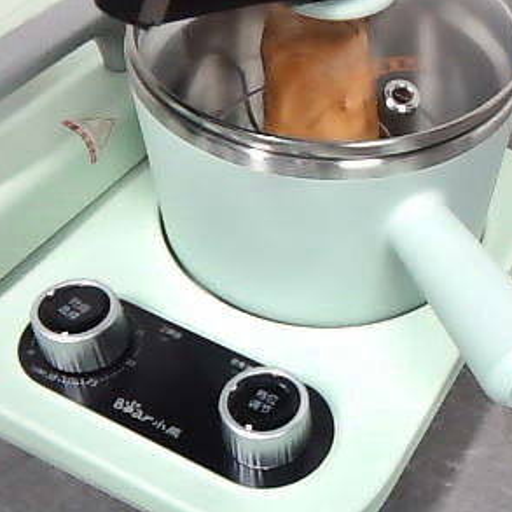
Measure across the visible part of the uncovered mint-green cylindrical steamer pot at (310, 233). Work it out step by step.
Actual size: about 13.9 cm
Opposite edges: (161, 209), (498, 168)
Apparent size = sqrt((498 - 161)^2 + (209 - 168)^2) = 339 px
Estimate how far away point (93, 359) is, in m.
0.306
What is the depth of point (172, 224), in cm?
33.2
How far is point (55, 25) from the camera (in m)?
0.330
